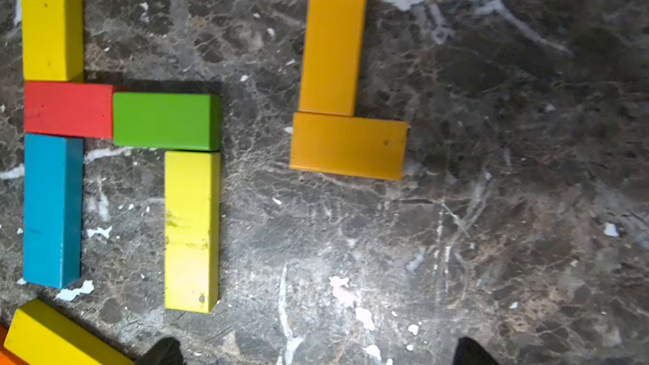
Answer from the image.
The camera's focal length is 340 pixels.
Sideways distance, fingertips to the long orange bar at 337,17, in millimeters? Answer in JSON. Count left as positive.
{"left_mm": -11}
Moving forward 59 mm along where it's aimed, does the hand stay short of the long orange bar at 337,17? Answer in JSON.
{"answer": true}
